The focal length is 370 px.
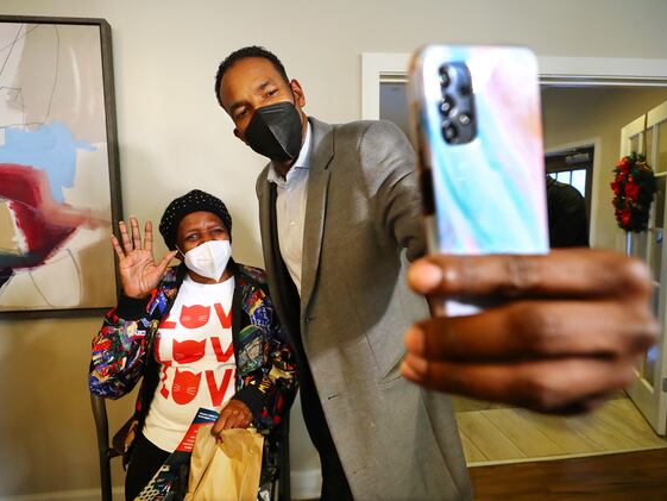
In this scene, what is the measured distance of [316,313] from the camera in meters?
0.80

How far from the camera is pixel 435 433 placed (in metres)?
0.87

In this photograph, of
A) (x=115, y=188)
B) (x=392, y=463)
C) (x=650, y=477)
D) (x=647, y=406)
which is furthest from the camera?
(x=647, y=406)

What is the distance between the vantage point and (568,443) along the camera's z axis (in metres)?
2.18

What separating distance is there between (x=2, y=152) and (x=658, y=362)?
349cm

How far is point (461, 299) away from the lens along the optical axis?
0.31 m

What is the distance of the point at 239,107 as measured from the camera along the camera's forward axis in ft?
2.89

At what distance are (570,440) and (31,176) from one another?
3014mm

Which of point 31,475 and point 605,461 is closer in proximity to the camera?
point 31,475

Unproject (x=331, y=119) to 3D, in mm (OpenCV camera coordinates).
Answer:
(-10, -557, 1594)

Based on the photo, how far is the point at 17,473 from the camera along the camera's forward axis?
1.65 m

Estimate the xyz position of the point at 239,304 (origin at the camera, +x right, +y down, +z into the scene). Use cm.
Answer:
(-30, 17, 120)

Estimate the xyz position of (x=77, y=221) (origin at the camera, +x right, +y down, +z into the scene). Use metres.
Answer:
(-1.02, -0.11, 1.50)

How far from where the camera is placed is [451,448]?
86cm

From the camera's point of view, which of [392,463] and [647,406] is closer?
[392,463]

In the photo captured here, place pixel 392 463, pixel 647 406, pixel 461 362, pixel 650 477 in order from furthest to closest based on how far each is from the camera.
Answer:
pixel 647 406 > pixel 650 477 > pixel 392 463 > pixel 461 362

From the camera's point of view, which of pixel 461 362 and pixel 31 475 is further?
pixel 31 475

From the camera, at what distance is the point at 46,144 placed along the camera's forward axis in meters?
1.44

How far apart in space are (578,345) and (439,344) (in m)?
0.10

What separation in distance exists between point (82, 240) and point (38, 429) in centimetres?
88

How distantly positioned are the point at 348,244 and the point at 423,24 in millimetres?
1319

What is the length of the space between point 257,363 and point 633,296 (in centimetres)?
105

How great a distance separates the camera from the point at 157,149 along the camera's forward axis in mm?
1542
